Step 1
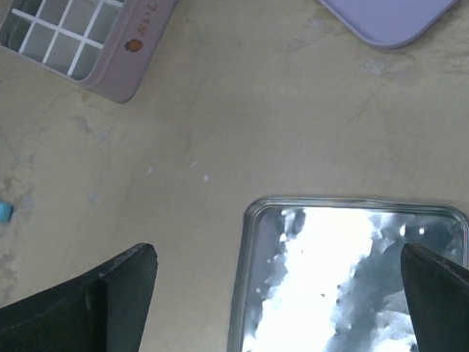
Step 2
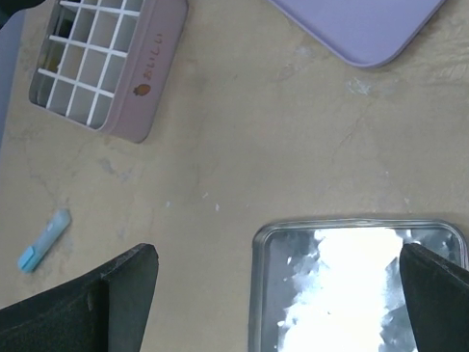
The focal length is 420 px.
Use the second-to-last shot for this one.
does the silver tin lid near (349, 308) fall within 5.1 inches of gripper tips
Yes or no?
no

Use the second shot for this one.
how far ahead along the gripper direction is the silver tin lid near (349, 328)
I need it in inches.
2.1

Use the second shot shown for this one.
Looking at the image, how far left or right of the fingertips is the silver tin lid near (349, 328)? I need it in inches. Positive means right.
+2.2

